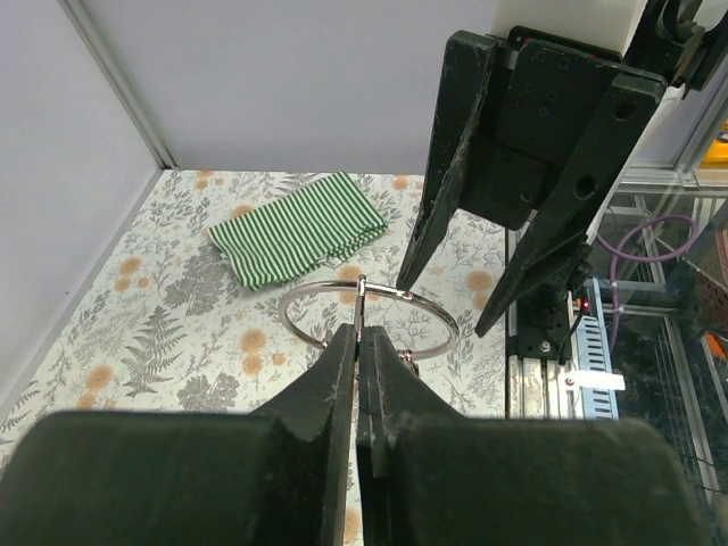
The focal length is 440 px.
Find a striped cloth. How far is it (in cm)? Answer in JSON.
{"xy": [298, 226], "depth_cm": 78.0}
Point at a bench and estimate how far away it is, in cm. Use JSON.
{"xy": [171, 330], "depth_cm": 69.7}
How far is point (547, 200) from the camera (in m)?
0.198
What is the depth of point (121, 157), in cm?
86.9
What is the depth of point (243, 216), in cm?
81.2
